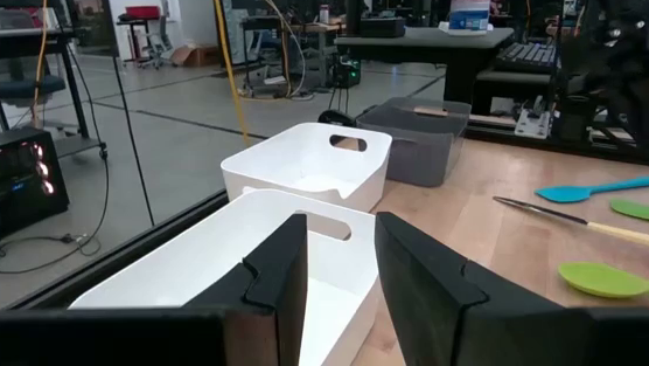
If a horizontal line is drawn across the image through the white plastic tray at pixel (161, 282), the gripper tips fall above it.
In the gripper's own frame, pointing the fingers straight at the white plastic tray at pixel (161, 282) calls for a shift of 0.112 meters to the left and 0.119 meters down.
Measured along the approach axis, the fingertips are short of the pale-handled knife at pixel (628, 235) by 0.243 meters.
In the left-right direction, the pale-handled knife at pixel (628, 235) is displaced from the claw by 0.327 meters to the right.
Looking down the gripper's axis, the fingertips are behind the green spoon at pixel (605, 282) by 0.174 meters.
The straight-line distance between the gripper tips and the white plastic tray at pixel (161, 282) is 0.206 meters.
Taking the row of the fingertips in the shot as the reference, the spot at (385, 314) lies below it.
